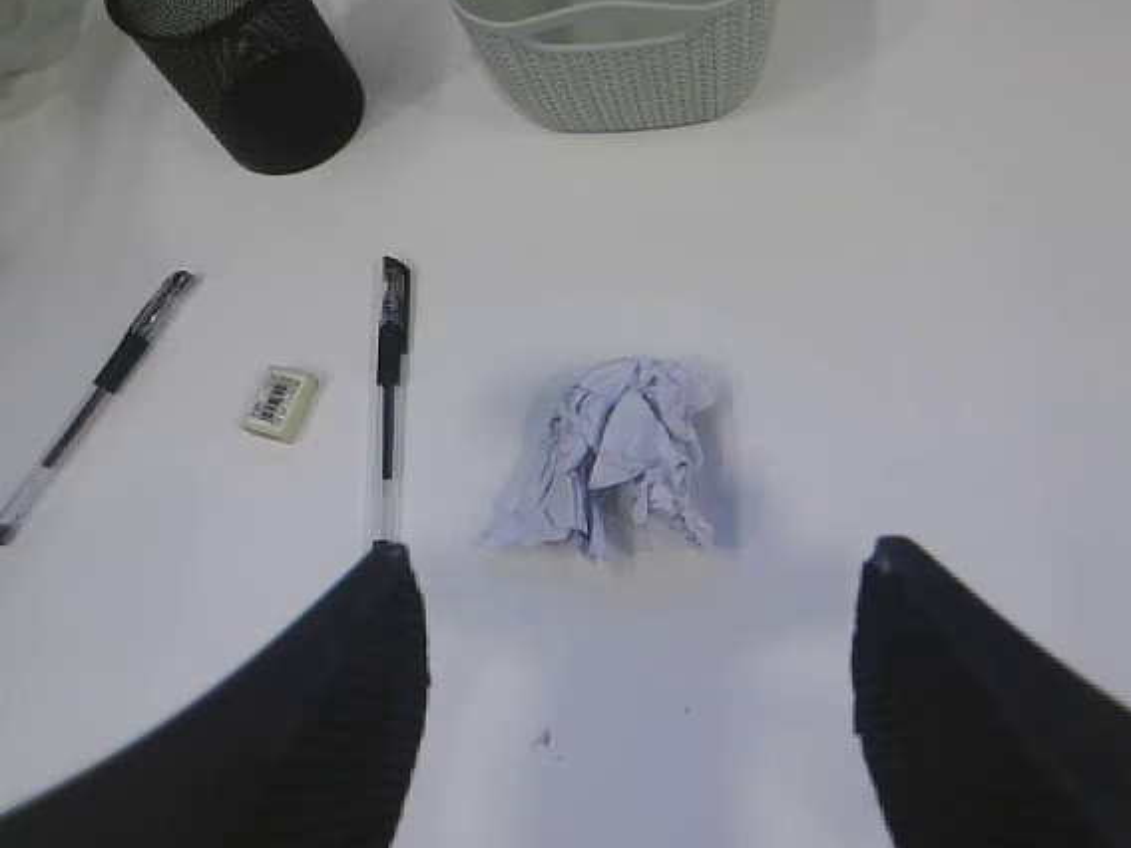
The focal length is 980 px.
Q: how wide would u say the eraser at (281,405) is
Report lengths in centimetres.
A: 3
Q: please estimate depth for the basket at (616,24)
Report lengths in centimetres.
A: 41
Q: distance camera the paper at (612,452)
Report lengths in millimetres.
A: 386
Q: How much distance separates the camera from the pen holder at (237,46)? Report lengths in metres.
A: 0.44
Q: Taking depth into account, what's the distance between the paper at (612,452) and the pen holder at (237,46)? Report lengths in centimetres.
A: 25
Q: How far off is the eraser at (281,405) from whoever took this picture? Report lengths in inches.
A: 18
